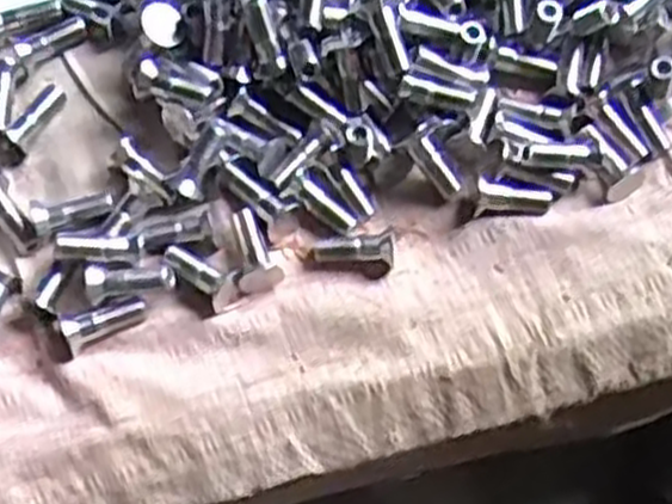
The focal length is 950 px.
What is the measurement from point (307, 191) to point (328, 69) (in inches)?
2.34

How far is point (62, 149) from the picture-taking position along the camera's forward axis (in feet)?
1.47

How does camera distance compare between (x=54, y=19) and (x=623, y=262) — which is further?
(x=54, y=19)

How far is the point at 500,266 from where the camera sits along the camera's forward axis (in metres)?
0.42

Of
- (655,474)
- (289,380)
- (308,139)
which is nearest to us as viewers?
(289,380)

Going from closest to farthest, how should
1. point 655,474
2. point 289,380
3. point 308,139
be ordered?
point 289,380, point 308,139, point 655,474

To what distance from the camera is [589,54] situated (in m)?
0.45

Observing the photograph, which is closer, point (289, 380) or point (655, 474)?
point (289, 380)

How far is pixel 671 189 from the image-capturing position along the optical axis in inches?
16.97

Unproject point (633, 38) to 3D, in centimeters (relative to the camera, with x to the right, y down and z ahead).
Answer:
(14.2, -10.2, 45.0)

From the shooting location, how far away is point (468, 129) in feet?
1.42

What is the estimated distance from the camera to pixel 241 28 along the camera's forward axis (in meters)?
0.43

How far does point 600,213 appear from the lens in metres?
0.42

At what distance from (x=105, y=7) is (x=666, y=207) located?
282mm

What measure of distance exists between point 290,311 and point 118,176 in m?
0.10

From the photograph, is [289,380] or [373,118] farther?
[373,118]

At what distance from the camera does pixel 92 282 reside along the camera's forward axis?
404 millimetres

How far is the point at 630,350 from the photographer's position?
416 millimetres

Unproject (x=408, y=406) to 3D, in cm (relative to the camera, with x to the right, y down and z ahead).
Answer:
(3.1, 6.6, 40.3)

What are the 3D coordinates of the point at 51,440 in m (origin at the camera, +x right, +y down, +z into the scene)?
(-0.116, 0.077, 0.389)

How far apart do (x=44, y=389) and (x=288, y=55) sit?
181 mm

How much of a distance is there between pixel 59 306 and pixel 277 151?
0.387 ft

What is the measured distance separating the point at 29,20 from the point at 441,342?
0.838ft
